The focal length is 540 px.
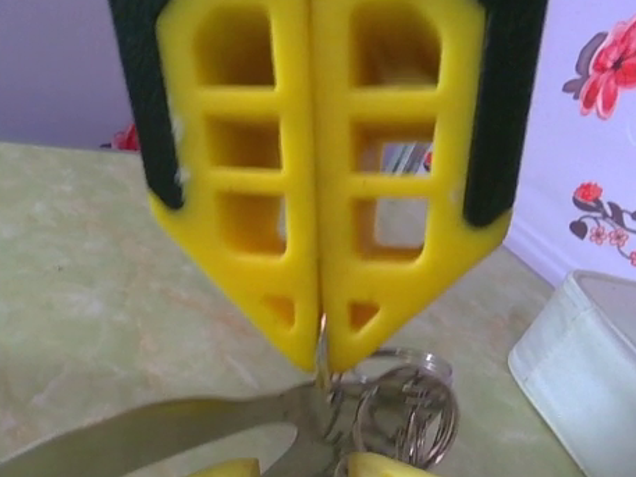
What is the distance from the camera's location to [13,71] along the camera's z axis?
20.91 inches

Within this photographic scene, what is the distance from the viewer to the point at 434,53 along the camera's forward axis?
6.7cm

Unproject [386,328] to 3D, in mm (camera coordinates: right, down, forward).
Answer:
(10, 13, 79)

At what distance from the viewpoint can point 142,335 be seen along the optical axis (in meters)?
0.336

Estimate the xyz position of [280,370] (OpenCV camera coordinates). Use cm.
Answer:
(-2.5, 8.8, 35.5)

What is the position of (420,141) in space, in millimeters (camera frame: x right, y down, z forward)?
(13, -12, 69)

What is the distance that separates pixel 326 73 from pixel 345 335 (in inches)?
1.50

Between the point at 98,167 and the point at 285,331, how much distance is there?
463mm

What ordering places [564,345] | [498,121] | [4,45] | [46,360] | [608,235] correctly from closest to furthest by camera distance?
1. [498,121]
2. [46,360]
3. [564,345]
4. [4,45]
5. [608,235]

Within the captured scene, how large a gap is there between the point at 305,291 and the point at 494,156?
32 millimetres

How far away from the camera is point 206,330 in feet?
1.189

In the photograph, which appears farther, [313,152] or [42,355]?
[42,355]

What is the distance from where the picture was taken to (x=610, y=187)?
622 mm

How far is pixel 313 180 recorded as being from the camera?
0.232 ft

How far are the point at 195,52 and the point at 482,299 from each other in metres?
0.524

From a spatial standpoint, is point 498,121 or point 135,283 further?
point 135,283

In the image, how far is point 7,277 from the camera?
334 mm

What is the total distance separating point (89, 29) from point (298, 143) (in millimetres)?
567

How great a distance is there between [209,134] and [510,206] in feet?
0.129

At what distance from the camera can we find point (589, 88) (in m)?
0.648

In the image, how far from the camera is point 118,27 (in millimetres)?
66

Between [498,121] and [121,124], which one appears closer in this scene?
[498,121]

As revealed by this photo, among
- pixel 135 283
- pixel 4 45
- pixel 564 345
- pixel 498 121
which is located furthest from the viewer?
pixel 4 45
